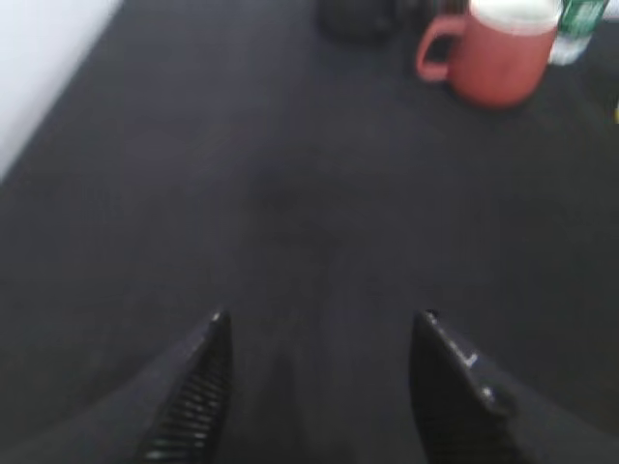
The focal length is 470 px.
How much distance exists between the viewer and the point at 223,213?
36.6 centimetres

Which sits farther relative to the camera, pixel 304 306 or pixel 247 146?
pixel 247 146

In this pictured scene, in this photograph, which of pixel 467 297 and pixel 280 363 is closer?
pixel 280 363

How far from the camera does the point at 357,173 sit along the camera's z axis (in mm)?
400

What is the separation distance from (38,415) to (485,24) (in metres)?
0.44

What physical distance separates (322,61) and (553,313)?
333mm

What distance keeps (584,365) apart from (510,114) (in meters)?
0.25

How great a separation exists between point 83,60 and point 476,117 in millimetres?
397

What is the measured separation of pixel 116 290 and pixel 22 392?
0.252ft

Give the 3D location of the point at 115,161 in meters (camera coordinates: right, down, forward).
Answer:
(-0.162, -0.045, 0.398)

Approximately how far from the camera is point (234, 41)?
52.9 cm

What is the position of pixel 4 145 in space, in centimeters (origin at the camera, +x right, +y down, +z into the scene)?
(-27.5, -6.3, 43.2)

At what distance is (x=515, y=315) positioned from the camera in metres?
0.32

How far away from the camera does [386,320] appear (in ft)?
1.02

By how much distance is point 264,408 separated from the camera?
273mm

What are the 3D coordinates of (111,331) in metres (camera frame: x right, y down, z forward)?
(-0.124, 0.072, 0.300)

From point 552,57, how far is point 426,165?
0.24 m

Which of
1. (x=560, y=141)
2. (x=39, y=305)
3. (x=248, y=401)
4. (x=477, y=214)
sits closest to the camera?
(x=248, y=401)

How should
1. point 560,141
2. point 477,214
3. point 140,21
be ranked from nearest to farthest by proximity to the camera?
1. point 477,214
2. point 560,141
3. point 140,21

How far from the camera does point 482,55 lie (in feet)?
1.41

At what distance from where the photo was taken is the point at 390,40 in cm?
54.2

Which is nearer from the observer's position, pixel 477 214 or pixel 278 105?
pixel 477 214

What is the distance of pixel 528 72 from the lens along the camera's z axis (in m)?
0.43
